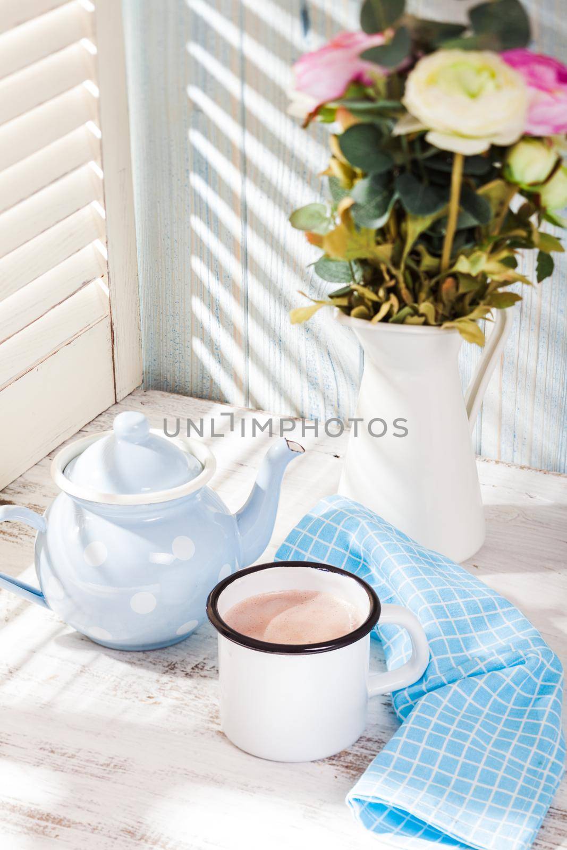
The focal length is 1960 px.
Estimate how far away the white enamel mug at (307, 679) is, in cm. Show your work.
Opposite edges: (218, 661), (429, 661)
Physical size ≈ 11.1 cm
Size in pixels = 429 − 218 = 211 px
Depth = focal length × physical size / size in pixels = 1960 × 11.1 / 211 = 103.1 cm
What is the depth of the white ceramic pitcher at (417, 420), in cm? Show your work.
Opposite edges: (434, 327), (428, 549)
Physical size ≈ 13.5 cm
Size in pixels = √((434 − 428)² + (549 − 327)²) = 222 px
Depth = focal length × physical size / size in pixels = 1960 × 13.5 / 222 = 119.2 cm
